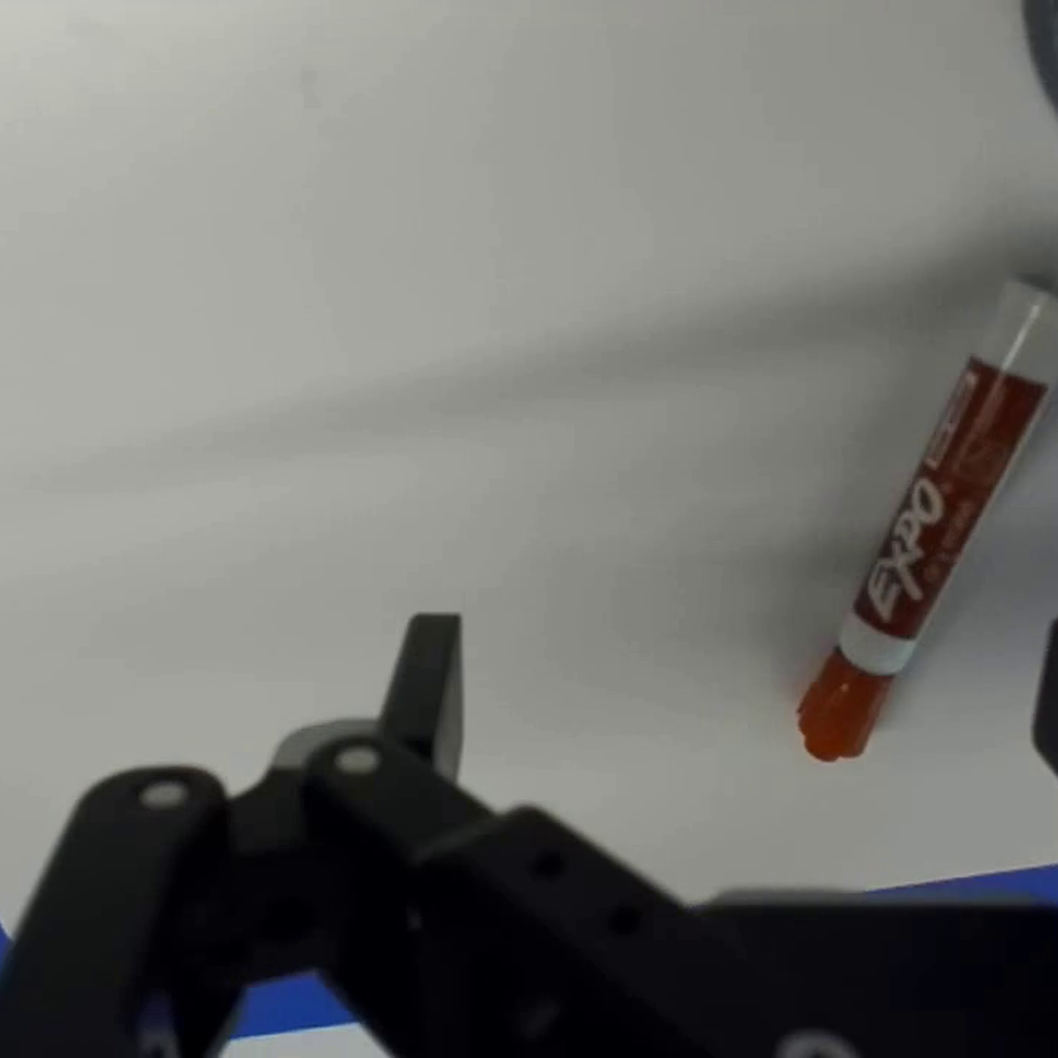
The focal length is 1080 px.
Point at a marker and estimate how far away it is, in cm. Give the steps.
Position in the image: (997, 401)
Endpoints: (813, 754), (1054, 295)
Apparent size = √((1054 - 813)² + (754 - 295)²) = 518 px
Actual size ≈ 12.0 cm
Distance from the camera = focal length × actual size / apparent size = 1080 × 12.0 / 518 = 25.0 cm
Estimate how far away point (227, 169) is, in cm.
22.7
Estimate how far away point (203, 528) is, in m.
0.263
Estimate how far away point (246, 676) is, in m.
0.280
